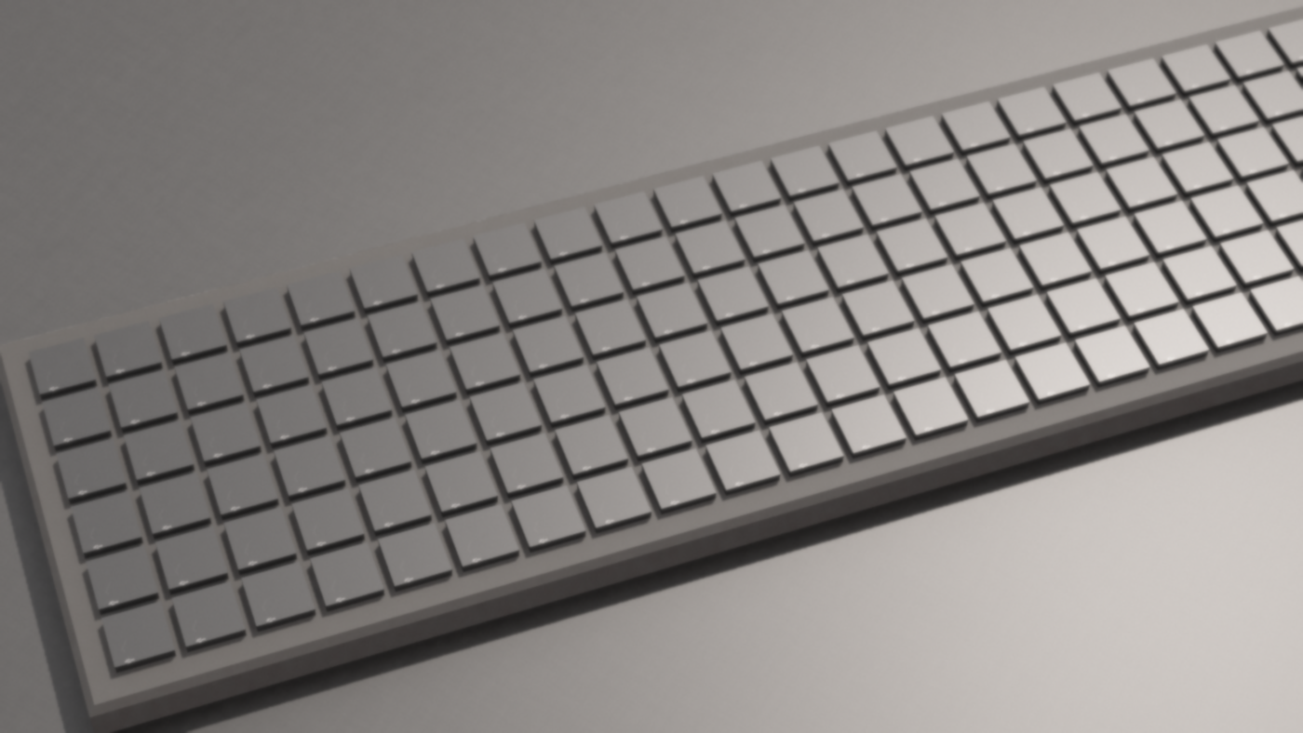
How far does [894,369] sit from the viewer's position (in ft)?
2.43

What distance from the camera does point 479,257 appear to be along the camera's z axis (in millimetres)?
769

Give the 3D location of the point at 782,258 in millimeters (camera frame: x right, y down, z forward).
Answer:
(39, -32, 767)

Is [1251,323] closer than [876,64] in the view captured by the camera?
Yes

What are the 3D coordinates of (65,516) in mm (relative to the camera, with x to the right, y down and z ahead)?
(-160, 41, 710)

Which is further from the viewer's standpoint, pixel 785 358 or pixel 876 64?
pixel 876 64

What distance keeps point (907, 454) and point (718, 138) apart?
14.3 cm

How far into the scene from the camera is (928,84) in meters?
0.83

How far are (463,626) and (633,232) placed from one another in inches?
5.43

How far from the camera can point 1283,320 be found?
2.476 ft

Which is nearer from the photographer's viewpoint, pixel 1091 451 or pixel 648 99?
pixel 1091 451

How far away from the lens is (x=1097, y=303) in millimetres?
758

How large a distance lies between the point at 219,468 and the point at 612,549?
0.11 metres

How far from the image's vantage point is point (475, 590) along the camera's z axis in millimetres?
697

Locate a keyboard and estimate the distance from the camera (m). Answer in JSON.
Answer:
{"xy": [661, 368], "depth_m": 0.744}

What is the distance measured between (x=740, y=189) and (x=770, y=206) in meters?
0.01

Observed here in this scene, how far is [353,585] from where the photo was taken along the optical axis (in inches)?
27.31

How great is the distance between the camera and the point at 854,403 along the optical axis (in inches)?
28.89
